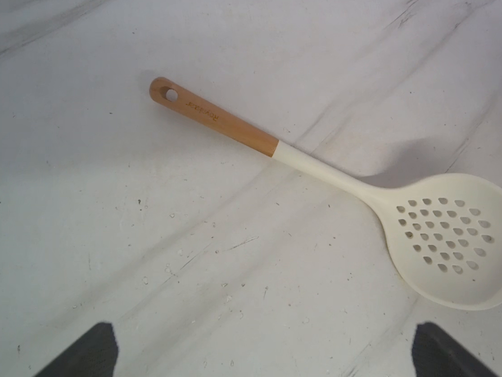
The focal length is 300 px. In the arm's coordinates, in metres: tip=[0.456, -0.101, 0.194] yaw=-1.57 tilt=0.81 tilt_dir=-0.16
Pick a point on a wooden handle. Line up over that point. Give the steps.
Wooden handle: at (187, 105)
Going straight down, the gripper lands at: (237, 301)
Error right in the picture ~ -0.050 m
Error up in the picture ~ 0.154 m
Picture right, in the arm's axes = (cos(yaw), sin(yaw)) = (cos(-1.57), sin(-1.57)) = (0.001, -1.000)
Picture up, in the arm's axes = (-sin(yaw), cos(yaw)) = (1.000, 0.001)
Move = error right * picture right + error up * picture up = -0.050 * (0.001, -1.000) + 0.154 * (1.000, 0.001) = (0.154, 0.050) m
New position = tip + move = (0.456, -0.101) + (0.154, 0.050) = (0.610, -0.051) m
Length of the move = sqrt(0.154**2 + 0.050**2) = 0.162 m
Already lined up (within 0.02 m)? 0.162 >= 0.02, so no
